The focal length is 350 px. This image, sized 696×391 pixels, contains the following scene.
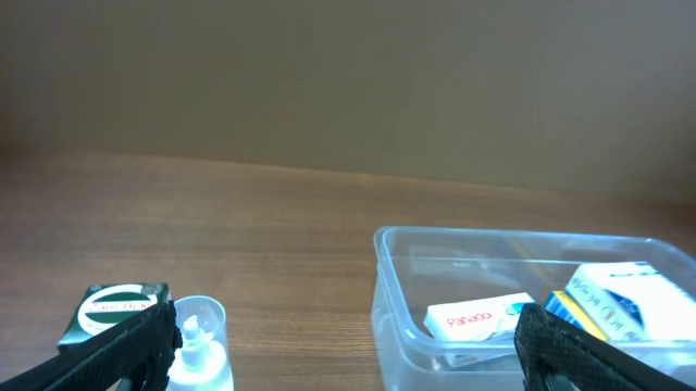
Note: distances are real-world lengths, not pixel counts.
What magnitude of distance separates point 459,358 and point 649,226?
0.60 meters

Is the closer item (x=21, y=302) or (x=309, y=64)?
(x=21, y=302)

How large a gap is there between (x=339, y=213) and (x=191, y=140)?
28.7 cm

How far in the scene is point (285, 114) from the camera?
58.0 cm

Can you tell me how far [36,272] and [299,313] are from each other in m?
0.26

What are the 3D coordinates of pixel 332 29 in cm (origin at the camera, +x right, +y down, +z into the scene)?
(-2.5, -24.6, 51.9)

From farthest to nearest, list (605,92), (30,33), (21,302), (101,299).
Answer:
(605,92)
(30,33)
(21,302)
(101,299)

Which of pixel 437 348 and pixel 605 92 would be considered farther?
pixel 605 92

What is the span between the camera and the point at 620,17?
1.777 ft

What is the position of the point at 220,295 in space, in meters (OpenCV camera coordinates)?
(-0.128, 0.099, 0.350)

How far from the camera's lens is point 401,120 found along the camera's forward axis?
60.1 cm

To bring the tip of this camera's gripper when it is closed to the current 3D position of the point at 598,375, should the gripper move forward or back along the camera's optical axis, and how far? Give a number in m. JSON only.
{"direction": "back", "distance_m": 0.031}

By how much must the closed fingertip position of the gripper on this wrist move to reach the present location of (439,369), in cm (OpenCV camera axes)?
(6.4, 8.6, 14.7)

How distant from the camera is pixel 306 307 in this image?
35.2 centimetres

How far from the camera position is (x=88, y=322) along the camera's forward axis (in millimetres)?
273

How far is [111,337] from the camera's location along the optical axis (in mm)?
72

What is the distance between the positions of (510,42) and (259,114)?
0.41m

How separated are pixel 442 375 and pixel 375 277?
0.17 metres

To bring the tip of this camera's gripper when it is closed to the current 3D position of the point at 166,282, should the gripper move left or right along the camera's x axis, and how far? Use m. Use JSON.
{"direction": "left", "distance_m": 0.184}

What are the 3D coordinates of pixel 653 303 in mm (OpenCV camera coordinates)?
(269, 95, 309)

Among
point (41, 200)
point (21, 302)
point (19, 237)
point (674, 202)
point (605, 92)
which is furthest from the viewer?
point (674, 202)

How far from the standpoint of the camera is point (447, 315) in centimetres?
33.1

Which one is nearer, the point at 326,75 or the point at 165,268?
the point at 165,268

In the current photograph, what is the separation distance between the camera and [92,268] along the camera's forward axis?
360mm

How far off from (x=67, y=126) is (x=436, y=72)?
23.56 inches

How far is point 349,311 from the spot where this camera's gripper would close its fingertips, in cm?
27.3

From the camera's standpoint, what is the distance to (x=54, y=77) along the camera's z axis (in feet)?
1.72
